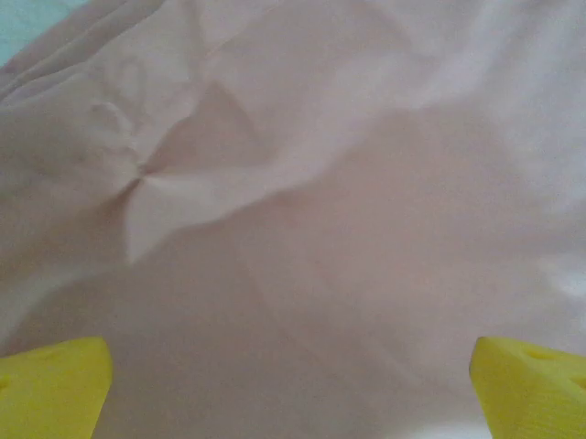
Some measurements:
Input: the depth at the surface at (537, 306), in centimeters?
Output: 21.5 centimeters.
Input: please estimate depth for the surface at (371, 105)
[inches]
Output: 5.8 inches.
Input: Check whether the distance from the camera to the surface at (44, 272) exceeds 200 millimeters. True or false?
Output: False.
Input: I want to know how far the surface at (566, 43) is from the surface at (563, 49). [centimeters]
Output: 0.4 centimeters.
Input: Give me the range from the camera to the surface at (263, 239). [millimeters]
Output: 135 millimeters.
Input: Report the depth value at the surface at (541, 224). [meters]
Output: 0.206 meters.
